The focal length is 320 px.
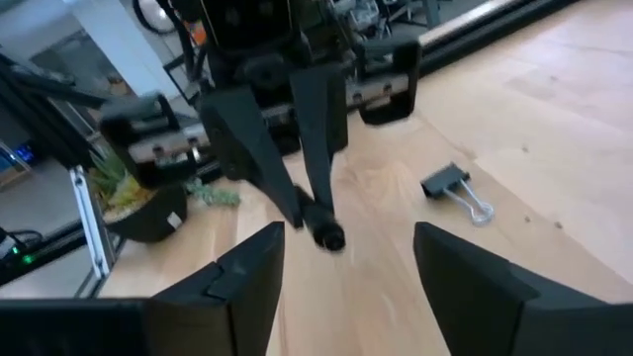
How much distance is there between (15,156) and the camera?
181.34 inches

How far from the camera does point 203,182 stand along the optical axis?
1.511 ft

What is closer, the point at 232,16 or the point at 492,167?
the point at 232,16

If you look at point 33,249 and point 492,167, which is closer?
point 492,167

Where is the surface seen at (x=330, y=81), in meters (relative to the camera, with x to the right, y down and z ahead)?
(0.007, -0.053, 0.171)

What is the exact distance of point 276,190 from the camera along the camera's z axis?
0.14 m

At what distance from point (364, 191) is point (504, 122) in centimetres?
14.5

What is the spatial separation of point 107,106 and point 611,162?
31.7 centimetres

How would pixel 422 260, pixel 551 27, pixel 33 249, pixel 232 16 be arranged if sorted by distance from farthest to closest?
pixel 33 249, pixel 551 27, pixel 232 16, pixel 422 260

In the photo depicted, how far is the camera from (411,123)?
36.5cm

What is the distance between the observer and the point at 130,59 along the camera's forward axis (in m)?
4.45

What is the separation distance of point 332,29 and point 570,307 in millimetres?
420

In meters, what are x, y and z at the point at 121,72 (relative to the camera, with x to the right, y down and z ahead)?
(-2.799, -1.524, 4.509)

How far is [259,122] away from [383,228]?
145 millimetres

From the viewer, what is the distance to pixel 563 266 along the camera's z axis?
17.6 centimetres

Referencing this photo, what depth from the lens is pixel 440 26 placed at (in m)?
0.57

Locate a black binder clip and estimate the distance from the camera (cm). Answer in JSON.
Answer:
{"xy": [453, 188], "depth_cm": 24.8}

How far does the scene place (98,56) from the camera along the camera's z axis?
14.453 feet
